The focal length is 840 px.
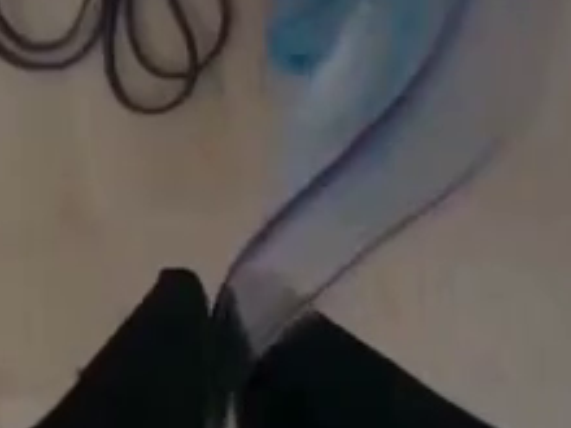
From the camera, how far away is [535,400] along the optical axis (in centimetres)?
24.0

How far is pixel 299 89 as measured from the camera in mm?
226

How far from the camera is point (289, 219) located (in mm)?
235

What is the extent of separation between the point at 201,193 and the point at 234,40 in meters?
0.04

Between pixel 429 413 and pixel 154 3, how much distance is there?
17.7 cm

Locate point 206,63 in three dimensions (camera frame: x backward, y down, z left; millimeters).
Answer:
(-227, -41, 22)

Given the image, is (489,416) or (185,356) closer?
(185,356)

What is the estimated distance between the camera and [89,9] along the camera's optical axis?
8.90 inches

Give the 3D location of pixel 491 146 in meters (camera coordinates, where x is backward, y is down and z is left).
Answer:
(-0.226, -0.018, -0.052)

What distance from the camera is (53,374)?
0.25 meters

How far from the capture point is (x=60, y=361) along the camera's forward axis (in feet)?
0.81

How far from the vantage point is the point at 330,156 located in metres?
0.23

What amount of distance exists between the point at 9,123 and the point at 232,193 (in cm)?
6.8

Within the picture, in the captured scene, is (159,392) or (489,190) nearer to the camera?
(159,392)

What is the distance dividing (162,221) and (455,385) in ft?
0.30

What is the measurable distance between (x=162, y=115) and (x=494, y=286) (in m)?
0.10

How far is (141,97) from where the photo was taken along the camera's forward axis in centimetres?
23.0

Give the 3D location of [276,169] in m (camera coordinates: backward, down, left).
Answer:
(-0.232, -0.012, 0.003)

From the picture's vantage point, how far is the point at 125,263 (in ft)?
0.79
